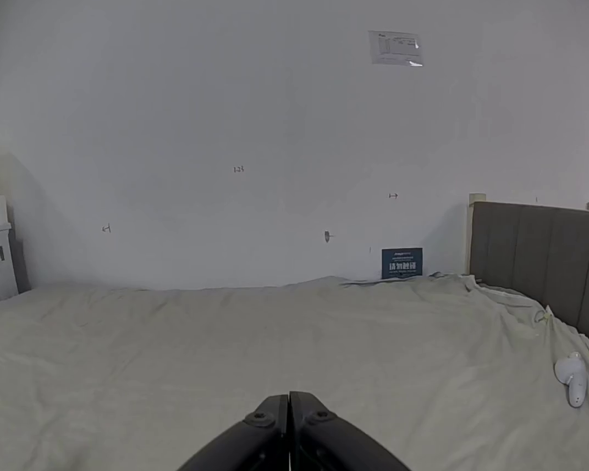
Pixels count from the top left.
[request] The point at column 319, row 134 — depth? Use cm. A rough figure will do. Use a full sentence.
[reply] The distance between the lens and the point at column 319, row 134 is 119 cm.
[request] How far is it from the point at column 361, row 137 over to the point at column 367, row 51? Use cm. A rough figure will do. Use a full sentence.
[reply] The point at column 361, row 137 and the point at column 367, row 51 sit about 38 cm from each other.
[request] Is the point at column 93, row 302 or the point at column 280, row 122 the nearer one? Use a full sentence.
[reply] In the comparison between the point at column 93, row 302 and the point at column 280, row 122, the closer to the camera is the point at column 93, row 302.
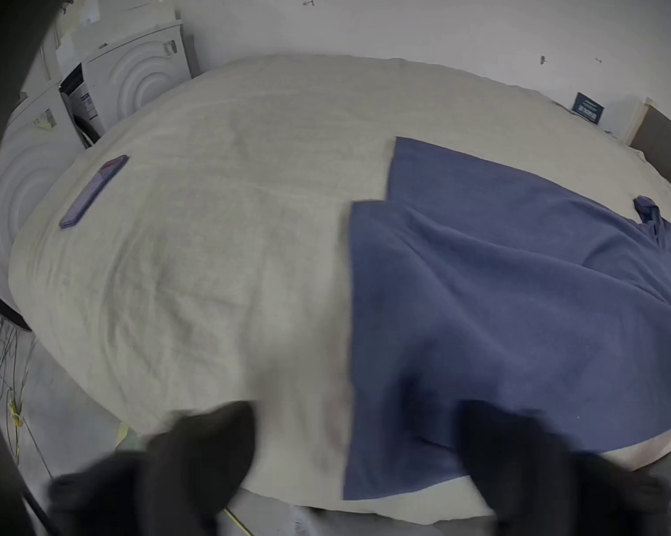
[request] The point at column 293, row 202 — depth? Use cm. A rough figure will do. Use a full sentence.
[reply] The distance between the lens and the point at column 293, row 202 is 21 cm.
[request] How far is it from the point at column 244, row 150 over to the point at column 451, row 136? Use cm. A rough figure will do. Use a full sentence.
[reply] The point at column 244, row 150 and the point at column 451, row 136 sit about 26 cm from each other.
[request] Is the point at column 451, row 136 or the point at column 302, row 273 the nearer one? Use a full sentence.
[reply] In the comparison between the point at column 451, row 136 and the point at column 302, row 273, the closer to the camera is the point at column 302, row 273.
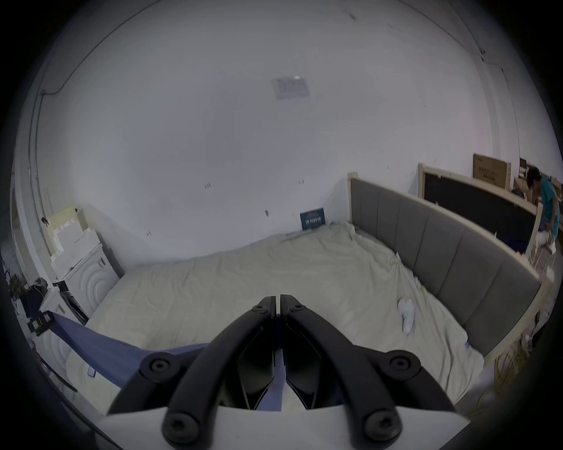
[request] The point at column 218, row 183 — depth? Use cm. A rough figure will do. Use a full sentence.
[reply] The distance between the lens and the point at column 218, row 183 is 101 cm.
[request] How far is it from the point at column 233, row 216 over to the point at column 218, row 183? Use cm. A rough figure will do. Use a full sentence.
[reply] The point at column 233, row 216 and the point at column 218, row 183 sit about 24 cm from each other.
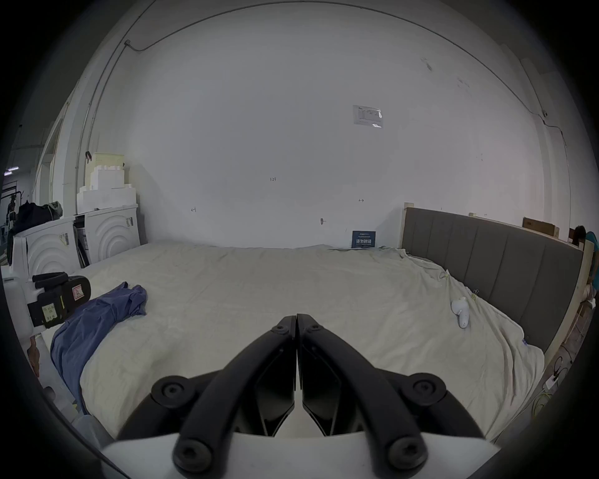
[request] The point at column 385, row 248 — depth? Use cm. A rough figure will do. Use a full sentence.
[reply] The distance between the lens and the point at column 385, row 248 is 113 cm.
[request] How far is it from the point at column 318, row 224 over to the point at column 243, row 117? Use cm. A rough figure will do. Use a full sentence.
[reply] The point at column 318, row 224 and the point at column 243, row 117 sit about 96 cm from each other.
